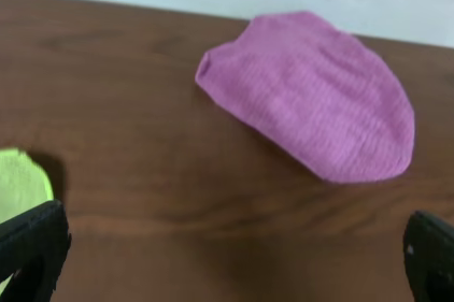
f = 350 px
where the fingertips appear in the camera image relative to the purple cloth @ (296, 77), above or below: below
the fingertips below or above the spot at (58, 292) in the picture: above
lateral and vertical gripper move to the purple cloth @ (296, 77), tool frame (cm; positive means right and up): 7, -7
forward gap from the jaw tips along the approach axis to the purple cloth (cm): 33
